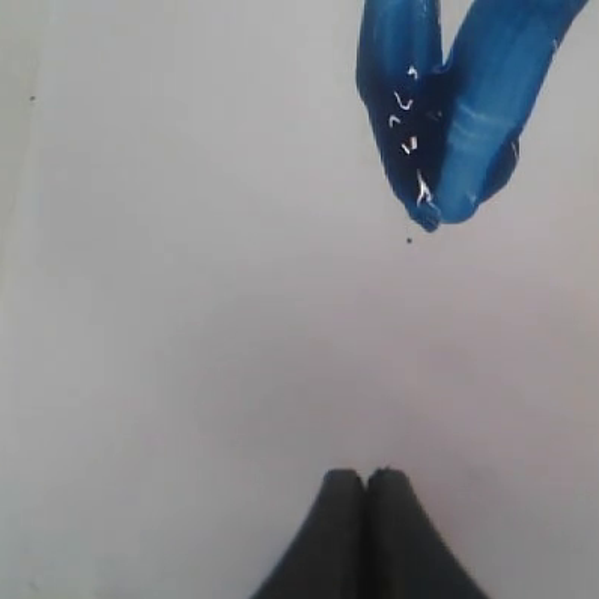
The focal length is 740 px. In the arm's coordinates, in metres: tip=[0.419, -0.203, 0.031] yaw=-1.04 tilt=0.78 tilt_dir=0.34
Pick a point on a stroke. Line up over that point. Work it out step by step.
Stroke: at (449, 119)
Going straight down, the gripper lands at: (352, 533)
Offset right in the image ≈ 0.020 m
Offset up in the image ≈ 0.090 m
Image right, in the arm's axes = (cos(yaw), sin(yaw)) = (cos(-1.04), sin(-1.04)) = (0.506, -0.862)
Image up, in the arm's axes = (-sin(yaw), cos(yaw)) = (0.862, 0.506)
Move = offset right × image right + offset up × image up = 0.020 × (0.506, -0.862) + 0.090 × (0.862, 0.506) = (0.088, 0.028) m
Target = tip + move = (0.419, -0.203) + (0.088, 0.028) = (0.507, -0.175) m
Length of the move = √(0.088² + 0.028²) = 0.092 m
Lined up before the move (within 0.02 m)? 0.092 ≥ 0.02, so no
